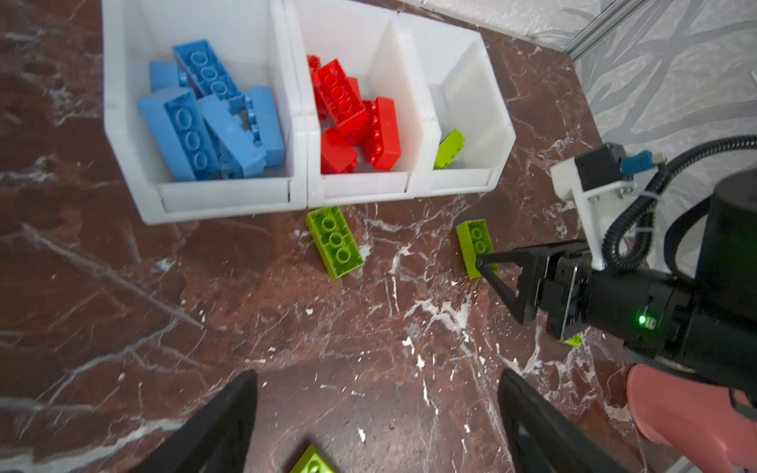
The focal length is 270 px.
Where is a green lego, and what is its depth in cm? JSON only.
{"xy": [327, 224], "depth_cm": 26.2}
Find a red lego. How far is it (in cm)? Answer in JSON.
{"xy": [382, 151], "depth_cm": 26.2}
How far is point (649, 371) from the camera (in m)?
0.387
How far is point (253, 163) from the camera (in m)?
0.219
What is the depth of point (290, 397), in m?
0.228
